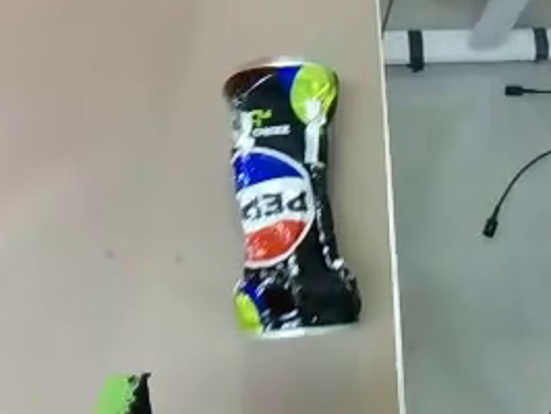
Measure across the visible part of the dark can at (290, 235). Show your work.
True span ≈ 10.8 cm
Opposite edges: (273, 61), (301, 333)
Span in pixels = √((301 − 273)² + (333 − 61)²) = 273 px
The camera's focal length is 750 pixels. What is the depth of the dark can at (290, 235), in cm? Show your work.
Depth = focal length × true span / span in pixels = 750 × 10.8 / 273 = 29.7 cm
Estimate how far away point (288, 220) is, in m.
0.285
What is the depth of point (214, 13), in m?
0.354
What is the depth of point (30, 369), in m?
0.313
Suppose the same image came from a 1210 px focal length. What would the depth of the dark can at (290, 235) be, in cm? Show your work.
Depth = focal length × true span / span in pixels = 1210 × 10.8 / 273 = 47.9 cm
